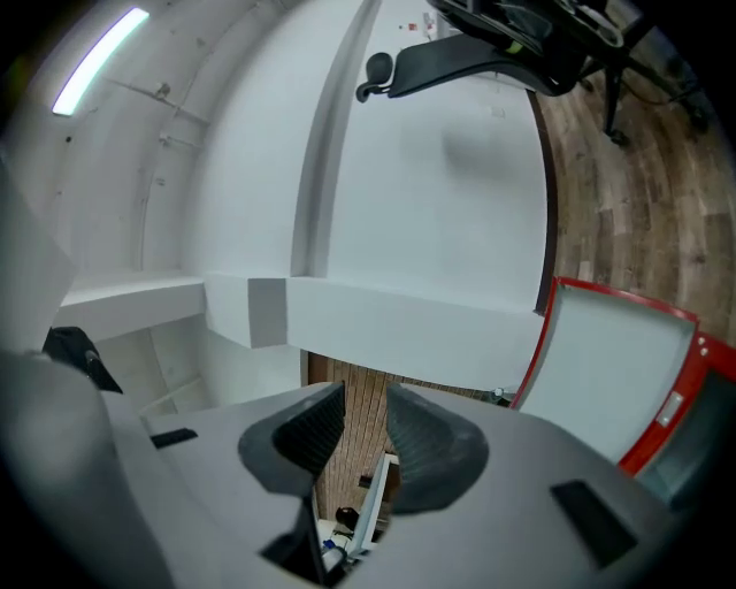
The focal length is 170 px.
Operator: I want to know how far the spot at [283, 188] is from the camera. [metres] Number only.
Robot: 0.878
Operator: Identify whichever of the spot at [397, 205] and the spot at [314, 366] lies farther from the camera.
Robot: spot at [314, 366]
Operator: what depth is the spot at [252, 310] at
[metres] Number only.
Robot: 0.845
